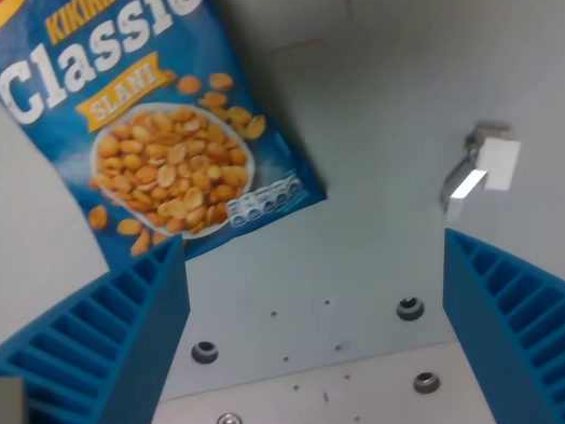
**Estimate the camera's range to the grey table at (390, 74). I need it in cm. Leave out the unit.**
37.1

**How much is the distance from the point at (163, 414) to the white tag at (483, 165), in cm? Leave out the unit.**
28.0

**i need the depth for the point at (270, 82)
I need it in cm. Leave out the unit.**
37.5

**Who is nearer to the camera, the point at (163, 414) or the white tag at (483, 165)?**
white tag at (483, 165)

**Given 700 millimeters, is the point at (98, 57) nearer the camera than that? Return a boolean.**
True

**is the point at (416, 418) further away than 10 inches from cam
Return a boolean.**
True

